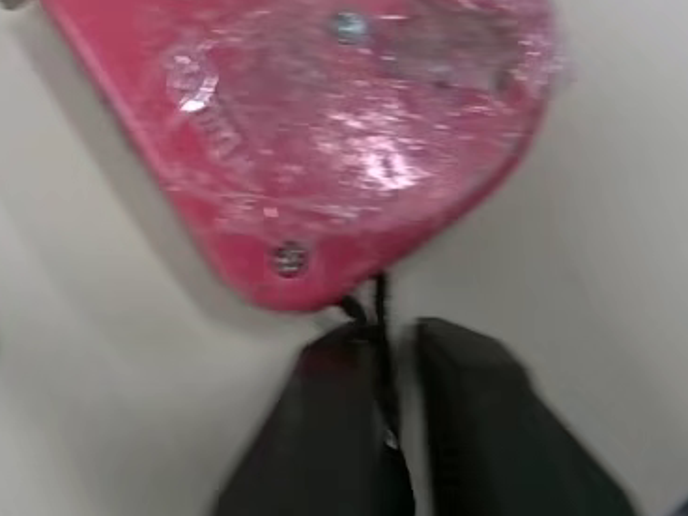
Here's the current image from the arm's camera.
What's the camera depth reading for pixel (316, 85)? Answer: 4 inches.
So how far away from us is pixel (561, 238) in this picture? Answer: 4 inches.
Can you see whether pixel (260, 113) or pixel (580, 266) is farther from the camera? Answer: Pixel (580, 266).
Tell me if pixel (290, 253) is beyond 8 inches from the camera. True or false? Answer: False.
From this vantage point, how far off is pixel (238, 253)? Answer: 3 inches.
